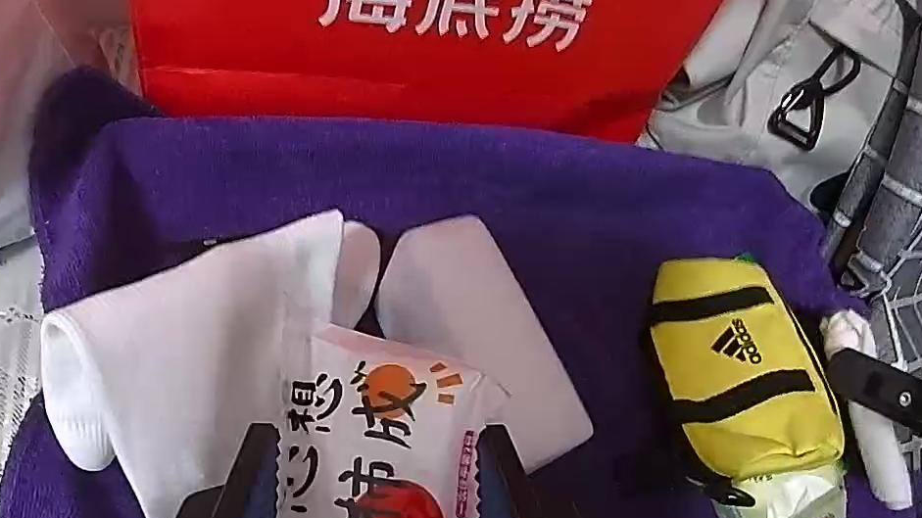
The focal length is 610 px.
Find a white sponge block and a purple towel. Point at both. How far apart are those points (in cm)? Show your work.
White sponge block: at (474, 314), depth ≈ 17.3 cm
Purple towel: at (582, 216), depth ≈ 26.1 cm
Offset in the image plane ≈ 7.7 cm
Depth offset = 26.1 − 17.3 = 8.8 cm
Distance = √(offset in the image plane² + depth offset²) = √(7.7² + 8.8²) = 11.7 cm
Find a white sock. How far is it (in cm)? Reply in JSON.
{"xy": [170, 353], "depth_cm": 12.2}
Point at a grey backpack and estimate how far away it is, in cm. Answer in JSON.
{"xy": [798, 50], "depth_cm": 23.2}
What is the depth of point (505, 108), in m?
0.236
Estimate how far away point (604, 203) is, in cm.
26.1
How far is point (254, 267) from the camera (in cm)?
14.8
